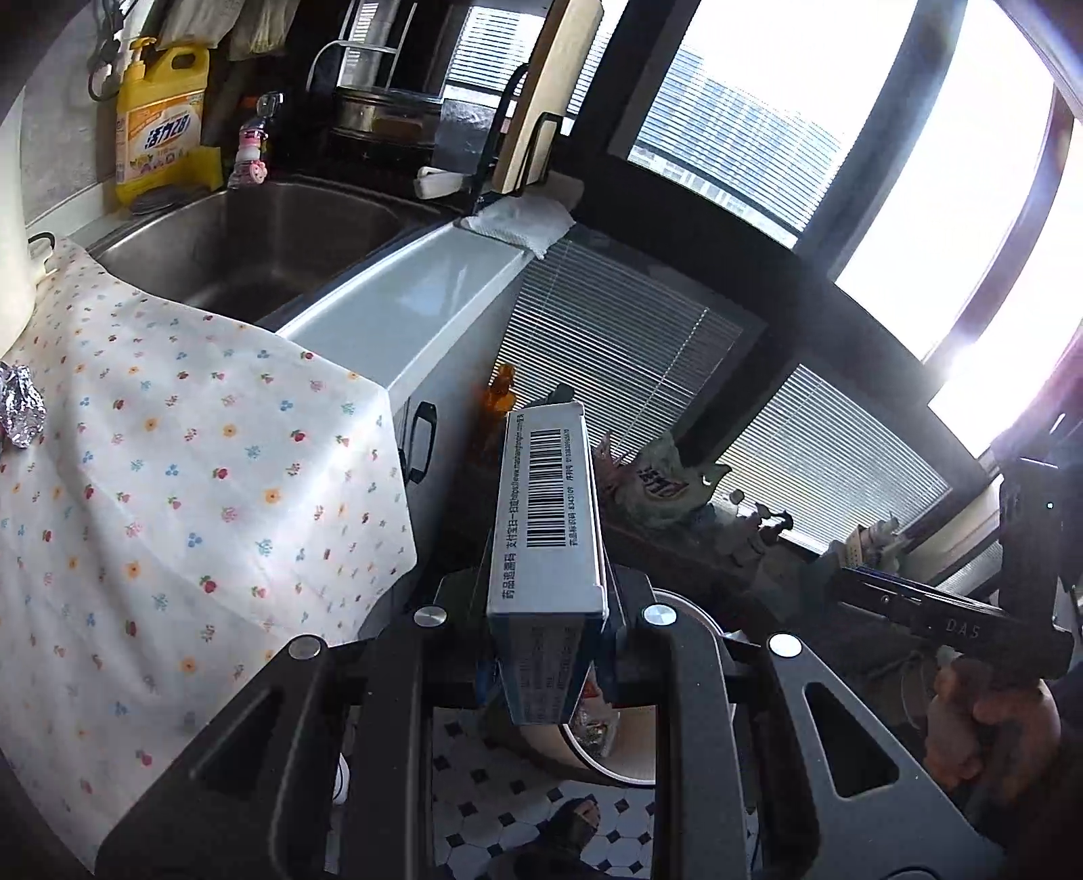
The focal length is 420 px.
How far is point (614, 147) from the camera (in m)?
0.514
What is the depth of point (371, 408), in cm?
21.6
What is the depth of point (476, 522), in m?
1.020
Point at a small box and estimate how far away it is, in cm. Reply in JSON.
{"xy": [547, 609], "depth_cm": 7.0}
